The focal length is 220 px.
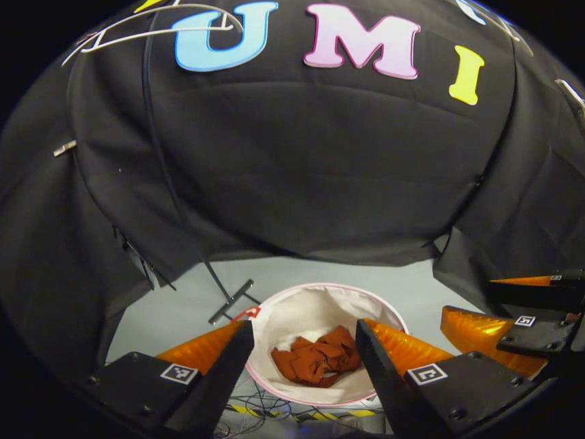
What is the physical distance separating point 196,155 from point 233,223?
36.6 centimetres

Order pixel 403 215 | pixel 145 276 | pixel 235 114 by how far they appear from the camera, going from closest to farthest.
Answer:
pixel 235 114 < pixel 403 215 < pixel 145 276

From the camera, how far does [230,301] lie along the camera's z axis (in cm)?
97.6

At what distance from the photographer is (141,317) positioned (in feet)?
3.056

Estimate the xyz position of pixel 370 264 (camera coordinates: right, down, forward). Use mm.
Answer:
(425, 280, 1106)

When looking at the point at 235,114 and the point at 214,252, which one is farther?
the point at 214,252

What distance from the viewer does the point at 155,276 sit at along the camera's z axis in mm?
1084

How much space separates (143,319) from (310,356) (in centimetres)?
106.3

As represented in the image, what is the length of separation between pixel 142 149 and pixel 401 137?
89.7 centimetres

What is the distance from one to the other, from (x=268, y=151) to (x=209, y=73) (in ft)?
1.151

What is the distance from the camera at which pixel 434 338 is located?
849 mm

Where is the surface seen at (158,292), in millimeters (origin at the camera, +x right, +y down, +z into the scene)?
(-802, 480, 1042)

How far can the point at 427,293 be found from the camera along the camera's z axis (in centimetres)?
101.8

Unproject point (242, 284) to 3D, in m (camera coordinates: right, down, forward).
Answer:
(-0.267, 0.383, 1.069)

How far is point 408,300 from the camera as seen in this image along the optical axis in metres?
1.005

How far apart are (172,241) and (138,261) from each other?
0.340 meters

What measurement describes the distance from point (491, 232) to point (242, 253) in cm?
129.1

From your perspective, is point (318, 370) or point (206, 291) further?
point (206, 291)

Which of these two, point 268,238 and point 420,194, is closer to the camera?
point 420,194

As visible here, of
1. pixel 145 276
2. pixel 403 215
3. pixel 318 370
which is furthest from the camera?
pixel 145 276

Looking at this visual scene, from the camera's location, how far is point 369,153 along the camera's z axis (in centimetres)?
65.1

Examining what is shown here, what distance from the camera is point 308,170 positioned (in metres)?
0.704

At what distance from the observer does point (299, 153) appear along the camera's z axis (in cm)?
66.2
